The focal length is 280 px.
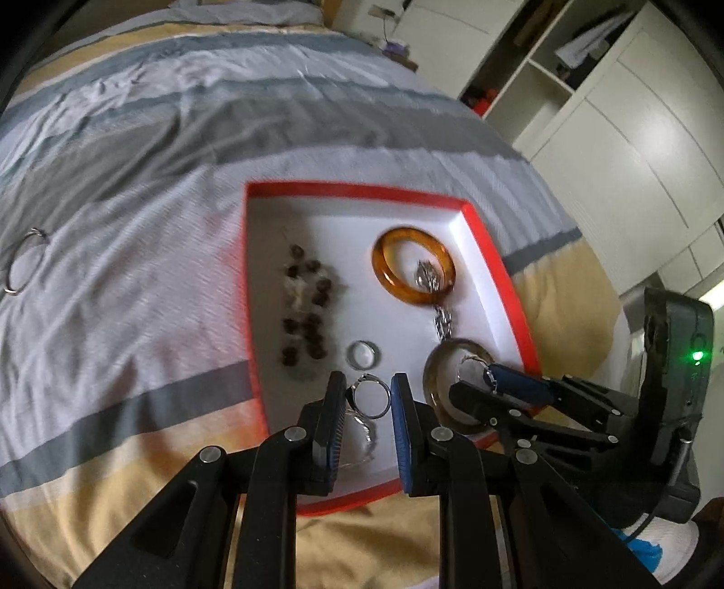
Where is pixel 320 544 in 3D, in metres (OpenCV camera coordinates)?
(-0.028, 0.138, 0.119)

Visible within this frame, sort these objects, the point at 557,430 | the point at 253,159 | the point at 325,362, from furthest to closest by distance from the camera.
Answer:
1. the point at 253,159
2. the point at 325,362
3. the point at 557,430

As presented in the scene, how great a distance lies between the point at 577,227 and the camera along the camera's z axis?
1.558 ft

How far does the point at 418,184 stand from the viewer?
28.6 cm

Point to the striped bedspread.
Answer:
(136, 159)

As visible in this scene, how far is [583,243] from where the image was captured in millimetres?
437

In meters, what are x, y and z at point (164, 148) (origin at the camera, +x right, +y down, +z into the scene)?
(-0.211, -0.167, 0.196)

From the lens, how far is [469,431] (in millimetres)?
185

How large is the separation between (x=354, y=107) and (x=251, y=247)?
0.31 meters

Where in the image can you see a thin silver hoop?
[25, 262]

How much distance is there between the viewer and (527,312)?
269mm

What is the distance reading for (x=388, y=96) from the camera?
0.42 meters

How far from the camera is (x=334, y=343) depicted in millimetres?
183

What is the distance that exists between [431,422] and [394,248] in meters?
0.17

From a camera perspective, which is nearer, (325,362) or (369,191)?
(325,362)

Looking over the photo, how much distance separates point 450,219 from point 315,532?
0.29 m

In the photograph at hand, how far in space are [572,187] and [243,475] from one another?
4.425ft

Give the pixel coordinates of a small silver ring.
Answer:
(372, 398)

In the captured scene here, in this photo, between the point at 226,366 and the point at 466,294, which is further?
the point at 466,294

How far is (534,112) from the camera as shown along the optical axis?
47.00 inches
